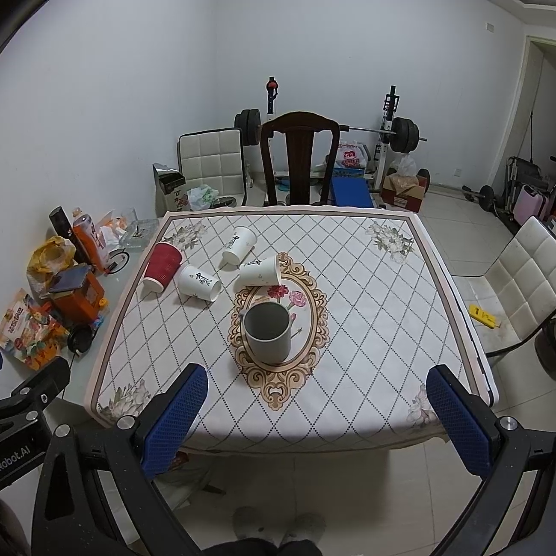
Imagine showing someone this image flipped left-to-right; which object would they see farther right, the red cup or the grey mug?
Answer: the red cup
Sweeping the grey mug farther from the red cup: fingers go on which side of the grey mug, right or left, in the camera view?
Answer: left
